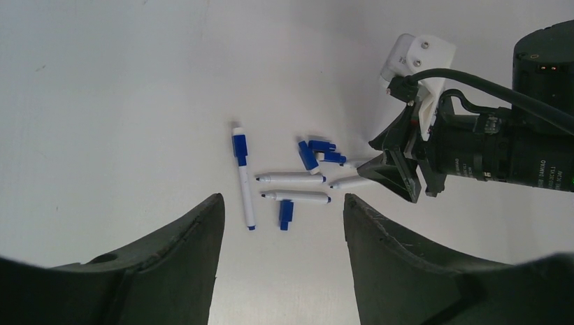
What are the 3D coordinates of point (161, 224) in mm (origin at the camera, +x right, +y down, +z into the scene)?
(-126, 63, 301)

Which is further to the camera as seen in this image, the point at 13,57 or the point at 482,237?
the point at 482,237

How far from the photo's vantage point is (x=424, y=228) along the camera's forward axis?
426 mm

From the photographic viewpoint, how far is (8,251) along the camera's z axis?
25.4cm

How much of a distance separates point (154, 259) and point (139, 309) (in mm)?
11

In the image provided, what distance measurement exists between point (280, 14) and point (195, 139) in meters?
0.183

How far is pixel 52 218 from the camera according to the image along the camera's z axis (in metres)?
0.267

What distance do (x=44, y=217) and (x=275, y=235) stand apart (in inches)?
8.69

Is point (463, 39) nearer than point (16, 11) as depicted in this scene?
No

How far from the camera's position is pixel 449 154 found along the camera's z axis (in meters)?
0.262

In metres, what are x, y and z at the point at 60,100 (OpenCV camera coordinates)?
(-0.208, -0.057, 0.273)

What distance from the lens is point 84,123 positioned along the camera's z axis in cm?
28.0

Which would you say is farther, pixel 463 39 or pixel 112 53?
pixel 463 39

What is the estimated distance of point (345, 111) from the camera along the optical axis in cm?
38.8

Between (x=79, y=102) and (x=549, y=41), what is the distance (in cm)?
37.7

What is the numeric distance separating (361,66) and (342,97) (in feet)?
0.181

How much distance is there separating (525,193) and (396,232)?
1.891 ft

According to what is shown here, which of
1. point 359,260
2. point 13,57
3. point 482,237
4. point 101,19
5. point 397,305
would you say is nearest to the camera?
point 397,305

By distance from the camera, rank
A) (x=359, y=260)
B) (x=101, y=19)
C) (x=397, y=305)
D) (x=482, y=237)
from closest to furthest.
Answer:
1. (x=397, y=305)
2. (x=359, y=260)
3. (x=101, y=19)
4. (x=482, y=237)

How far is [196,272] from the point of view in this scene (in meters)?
0.100

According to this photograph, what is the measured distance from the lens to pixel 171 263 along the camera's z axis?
0.258 feet

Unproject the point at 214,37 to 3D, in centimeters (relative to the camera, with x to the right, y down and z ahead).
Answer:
(-7.9, -13.8, 33.0)

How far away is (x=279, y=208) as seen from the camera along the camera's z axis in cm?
34.8
